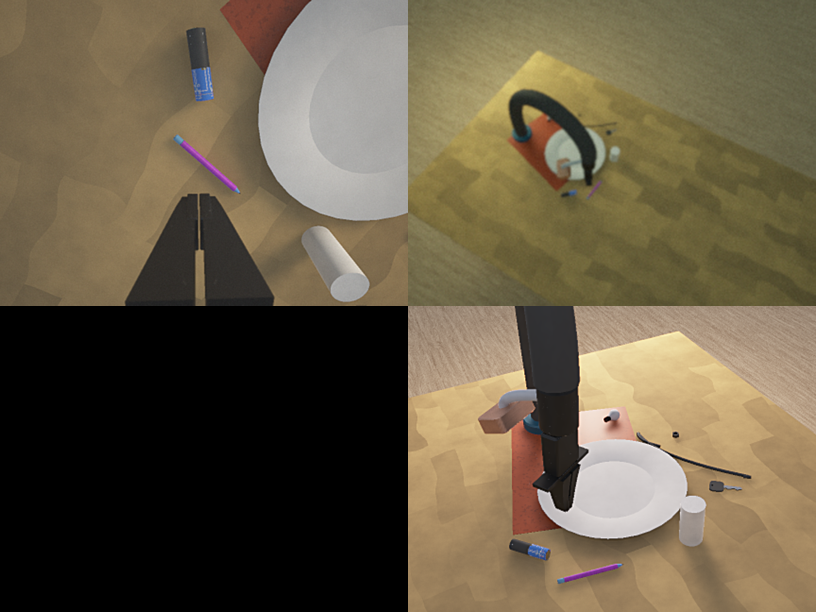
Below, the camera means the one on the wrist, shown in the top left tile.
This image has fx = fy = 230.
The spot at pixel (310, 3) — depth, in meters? 0.204
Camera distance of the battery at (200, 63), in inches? 8.5
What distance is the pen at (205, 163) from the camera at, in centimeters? 26.1
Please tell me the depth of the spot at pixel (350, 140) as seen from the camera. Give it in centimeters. 25.5
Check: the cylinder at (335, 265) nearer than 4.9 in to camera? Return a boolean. False
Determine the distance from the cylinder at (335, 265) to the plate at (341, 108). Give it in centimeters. 16.3
